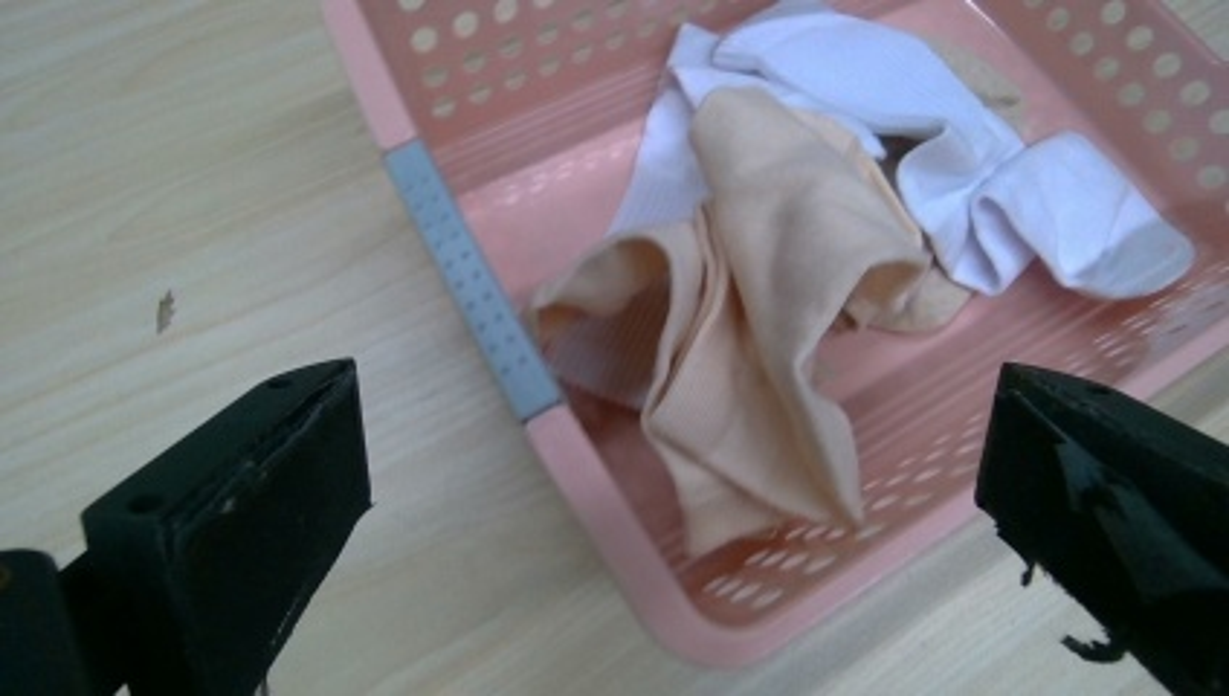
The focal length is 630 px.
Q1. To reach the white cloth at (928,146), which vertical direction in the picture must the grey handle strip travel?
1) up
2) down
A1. 1) up

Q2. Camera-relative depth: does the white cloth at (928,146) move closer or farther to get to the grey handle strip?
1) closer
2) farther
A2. 1) closer

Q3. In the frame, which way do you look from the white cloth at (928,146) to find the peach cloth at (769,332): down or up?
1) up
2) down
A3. 2) down

